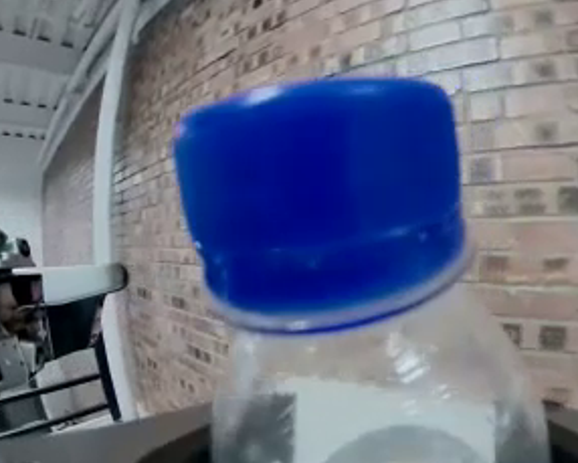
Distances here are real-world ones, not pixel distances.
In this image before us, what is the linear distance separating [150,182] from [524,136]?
146.7 centimetres

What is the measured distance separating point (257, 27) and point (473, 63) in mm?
736

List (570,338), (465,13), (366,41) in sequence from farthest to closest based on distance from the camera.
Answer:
1. (366,41)
2. (465,13)
3. (570,338)

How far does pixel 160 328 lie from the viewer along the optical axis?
1409mm

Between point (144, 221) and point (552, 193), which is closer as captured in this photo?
point (552, 193)

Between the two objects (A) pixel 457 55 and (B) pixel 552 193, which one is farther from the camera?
(A) pixel 457 55

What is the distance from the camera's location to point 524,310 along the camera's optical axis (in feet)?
1.340

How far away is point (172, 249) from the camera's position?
127.5 centimetres

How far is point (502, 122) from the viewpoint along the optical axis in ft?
1.436

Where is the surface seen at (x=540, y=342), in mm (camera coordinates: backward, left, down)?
(-385, -421, 198)

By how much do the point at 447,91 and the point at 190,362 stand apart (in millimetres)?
1284

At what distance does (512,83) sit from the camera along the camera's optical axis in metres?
0.421

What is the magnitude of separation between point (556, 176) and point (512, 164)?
3.21 inches

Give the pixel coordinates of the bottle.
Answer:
[360,423]

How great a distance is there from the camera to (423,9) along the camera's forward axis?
543 mm

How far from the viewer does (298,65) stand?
79.7 cm

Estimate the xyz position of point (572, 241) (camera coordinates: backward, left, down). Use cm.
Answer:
(-35.2, -45.3, 1.3)

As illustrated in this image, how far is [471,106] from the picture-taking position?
0.477 m
